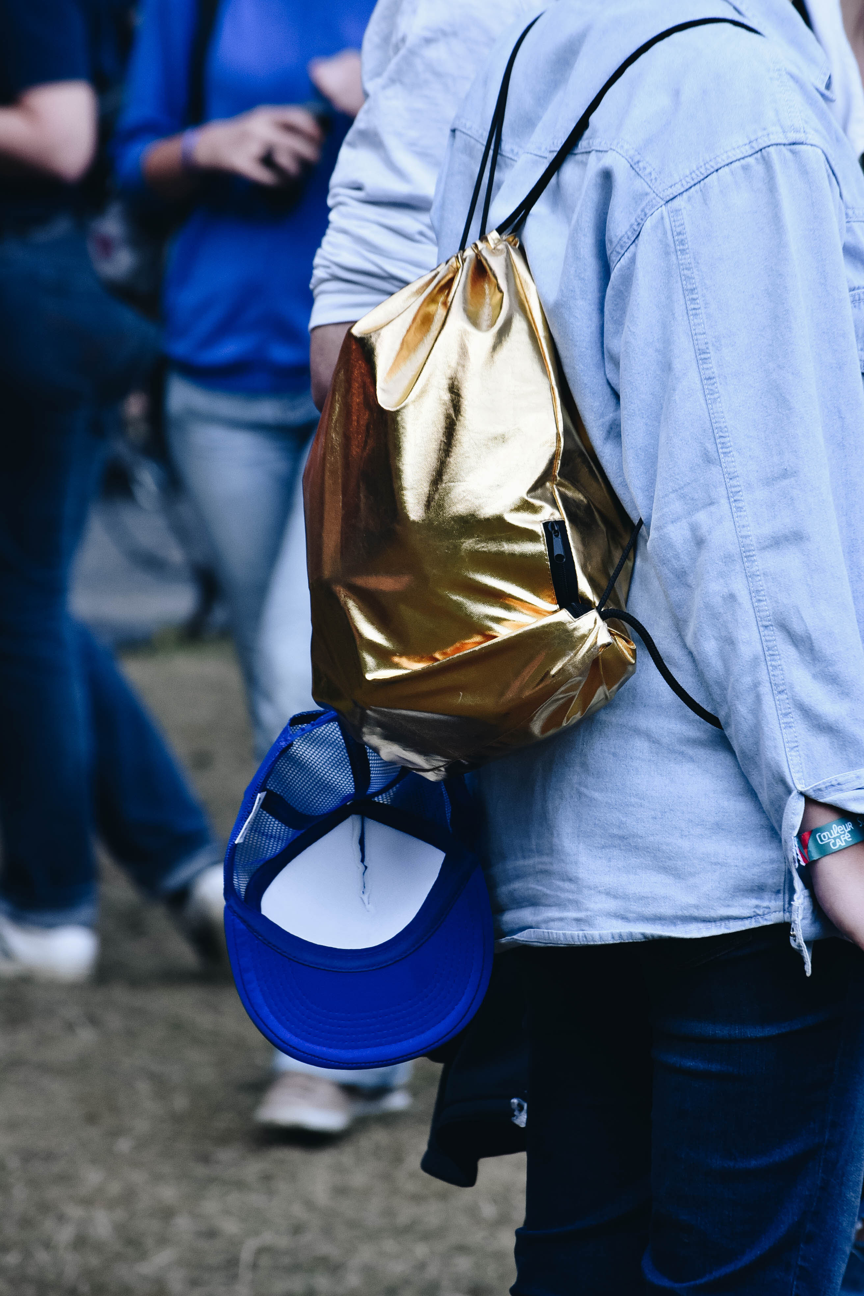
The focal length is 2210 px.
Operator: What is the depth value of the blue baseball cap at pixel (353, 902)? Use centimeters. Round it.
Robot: 180 centimetres
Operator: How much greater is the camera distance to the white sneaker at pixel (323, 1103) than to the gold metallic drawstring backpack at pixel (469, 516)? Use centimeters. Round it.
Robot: 133 centimetres
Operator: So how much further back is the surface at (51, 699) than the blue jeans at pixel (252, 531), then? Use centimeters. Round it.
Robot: 50 centimetres
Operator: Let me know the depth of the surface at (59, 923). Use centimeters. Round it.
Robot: 358 centimetres
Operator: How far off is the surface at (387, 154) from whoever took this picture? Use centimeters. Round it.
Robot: 201 centimetres
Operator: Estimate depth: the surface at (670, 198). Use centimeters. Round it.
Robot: 159 centimetres
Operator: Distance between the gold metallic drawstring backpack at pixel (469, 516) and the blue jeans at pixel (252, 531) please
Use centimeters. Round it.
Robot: 142 centimetres
